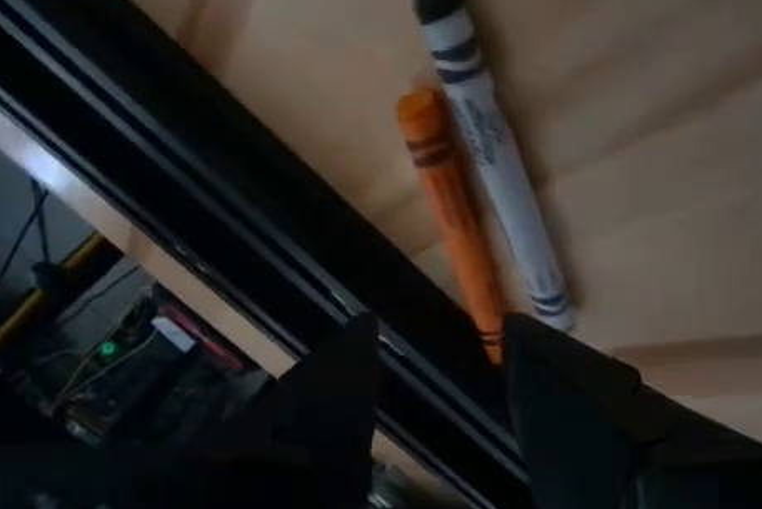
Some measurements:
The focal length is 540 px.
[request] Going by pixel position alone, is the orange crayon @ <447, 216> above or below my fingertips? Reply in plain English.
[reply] The orange crayon @ <447, 216> appears above the fingertips in the frame.
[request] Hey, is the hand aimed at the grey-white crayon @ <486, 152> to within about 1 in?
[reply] No
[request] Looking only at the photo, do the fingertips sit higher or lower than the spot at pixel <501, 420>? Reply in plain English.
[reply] The fingertips are higher in the photo.
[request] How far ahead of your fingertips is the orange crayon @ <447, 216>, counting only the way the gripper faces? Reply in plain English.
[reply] In the pointing direction, the distance still to close between the jaws and the orange crayon @ <447, 216> is 2.0 cm.
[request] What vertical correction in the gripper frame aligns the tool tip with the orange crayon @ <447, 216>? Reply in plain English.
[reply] The TCP, moving up or down in gripper coordinates to center on the orange crayon @ <447, 216>, needs to go 2.0 cm up.
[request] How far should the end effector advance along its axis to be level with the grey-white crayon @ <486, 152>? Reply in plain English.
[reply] The along-axis distance from the fingertips to the grey-white crayon @ <486, 152> works out to 0.9 cm.
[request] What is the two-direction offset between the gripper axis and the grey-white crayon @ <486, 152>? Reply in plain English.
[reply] The alignment correction needed for the grey-white crayon @ <486, 152> in the tool frame is 0.6 cm to the right and 3.7 cm up.
